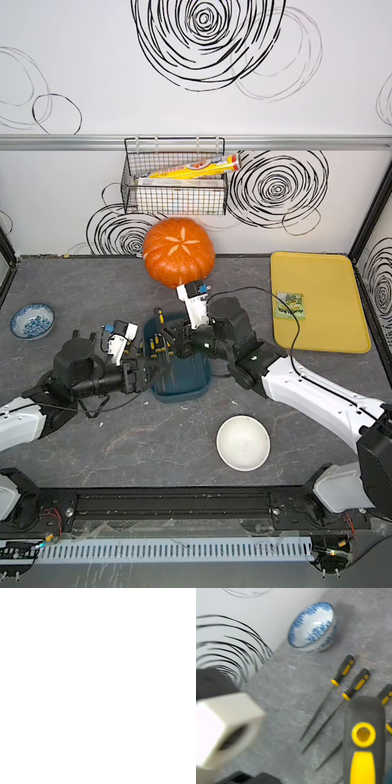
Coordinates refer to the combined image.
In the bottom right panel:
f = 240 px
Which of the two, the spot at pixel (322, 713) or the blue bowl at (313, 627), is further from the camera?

the blue bowl at (313, 627)

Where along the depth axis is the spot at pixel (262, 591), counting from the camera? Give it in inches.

25.5 inches

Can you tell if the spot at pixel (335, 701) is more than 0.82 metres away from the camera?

no

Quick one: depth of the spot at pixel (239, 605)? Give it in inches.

25.2 inches

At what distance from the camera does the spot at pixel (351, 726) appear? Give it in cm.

8.6 centimetres

